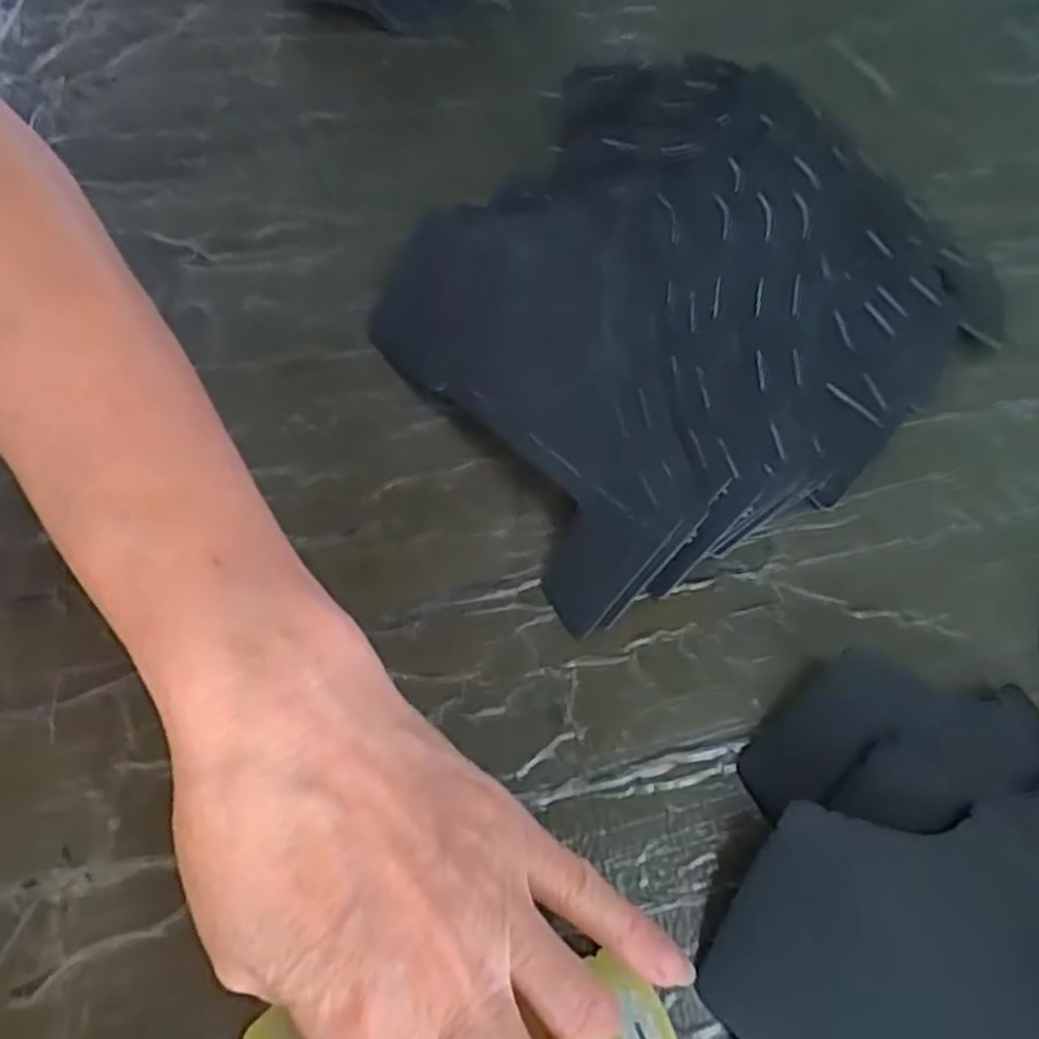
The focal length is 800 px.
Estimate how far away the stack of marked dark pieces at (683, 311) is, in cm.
37.3
